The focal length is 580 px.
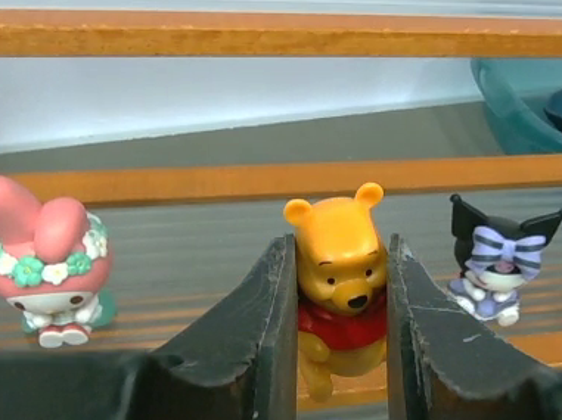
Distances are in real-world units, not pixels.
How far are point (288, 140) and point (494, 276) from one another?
39.4cm

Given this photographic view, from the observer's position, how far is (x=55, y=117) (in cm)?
60.8

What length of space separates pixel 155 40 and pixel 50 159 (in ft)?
1.49

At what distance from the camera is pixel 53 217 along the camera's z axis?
0.21m

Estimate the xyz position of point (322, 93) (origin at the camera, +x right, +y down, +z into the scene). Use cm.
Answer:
(4.9, -13.7, 66.9)

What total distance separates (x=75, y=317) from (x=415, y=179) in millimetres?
192

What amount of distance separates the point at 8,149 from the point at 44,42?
486 millimetres

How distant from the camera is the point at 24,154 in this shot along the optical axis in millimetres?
582

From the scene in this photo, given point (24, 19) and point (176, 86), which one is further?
point (176, 86)

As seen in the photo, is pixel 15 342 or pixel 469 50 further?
pixel 15 342

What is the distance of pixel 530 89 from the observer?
27.71 inches

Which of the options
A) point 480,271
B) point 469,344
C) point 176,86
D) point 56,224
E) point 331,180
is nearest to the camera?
point 469,344

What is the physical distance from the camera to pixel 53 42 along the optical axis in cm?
16.0

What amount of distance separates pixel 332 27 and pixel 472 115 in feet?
1.77

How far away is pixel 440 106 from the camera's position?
67.3cm

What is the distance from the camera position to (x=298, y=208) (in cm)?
13.8

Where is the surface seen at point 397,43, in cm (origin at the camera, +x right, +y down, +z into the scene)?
(3.5, -5.1, 17.0)

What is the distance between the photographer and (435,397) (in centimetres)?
6.2

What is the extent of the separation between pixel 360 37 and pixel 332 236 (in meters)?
0.07

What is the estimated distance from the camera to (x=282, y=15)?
178 millimetres

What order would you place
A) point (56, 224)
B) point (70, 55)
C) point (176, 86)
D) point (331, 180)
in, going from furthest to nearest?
point (176, 86) > point (331, 180) > point (56, 224) > point (70, 55)

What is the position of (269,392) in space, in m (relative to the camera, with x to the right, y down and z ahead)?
(-0.001, 0.025, 0.083)

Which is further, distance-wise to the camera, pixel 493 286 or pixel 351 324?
pixel 493 286
